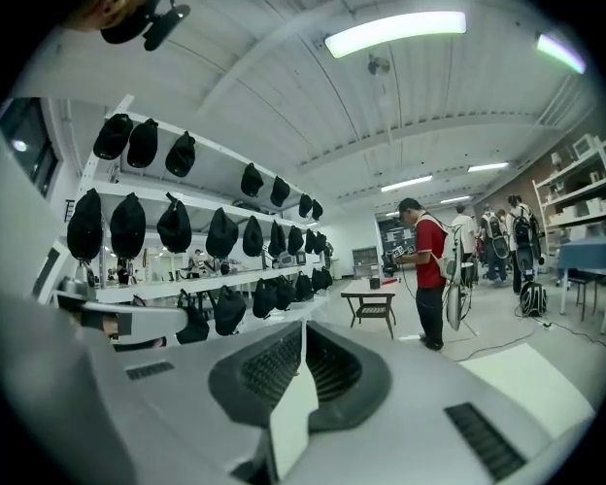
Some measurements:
the point at (217, 219) camera range (feet)	2
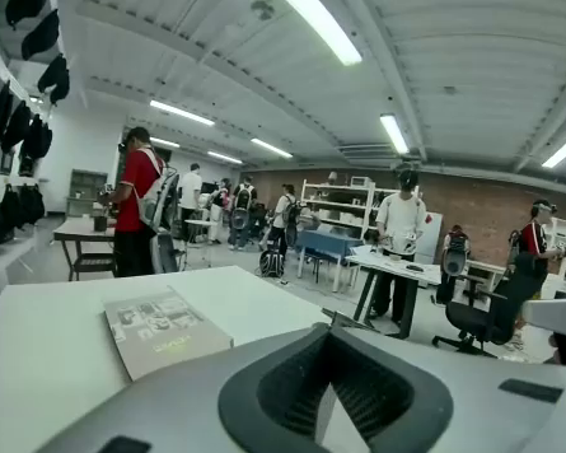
the point at (284, 93) camera range (feet)	9
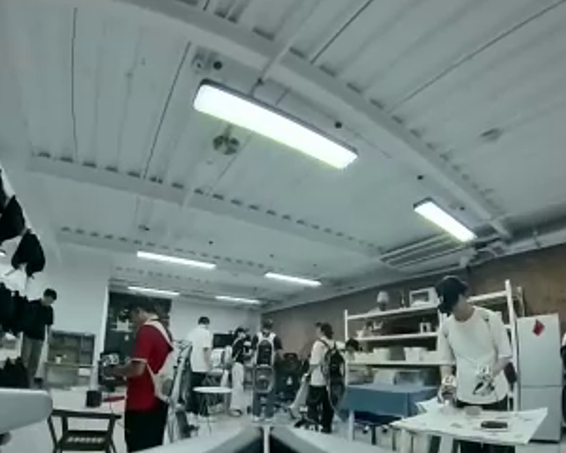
the point at (182, 67) camera range (feet)	6
